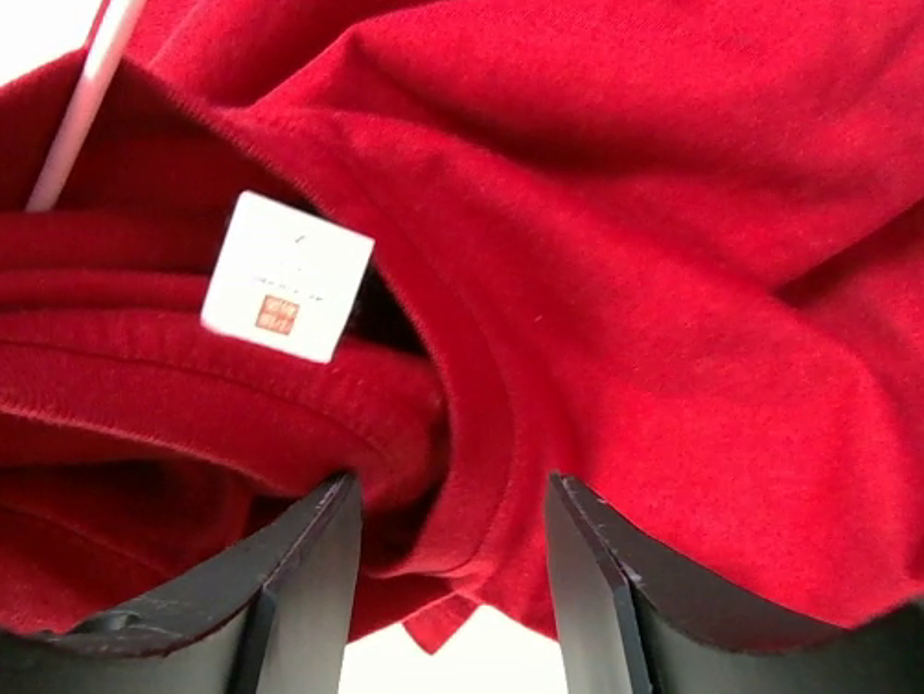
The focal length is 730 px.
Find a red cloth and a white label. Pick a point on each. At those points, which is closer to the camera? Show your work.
Red cloth: pixel (700, 207), depth ≈ 16.9 cm
White label: pixel (291, 267), depth ≈ 13.4 cm
Depths: 13.4 < 16.9
Closer to the camera: white label
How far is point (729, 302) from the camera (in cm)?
16.9
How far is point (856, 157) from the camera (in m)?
0.151
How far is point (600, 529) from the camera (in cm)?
10.8
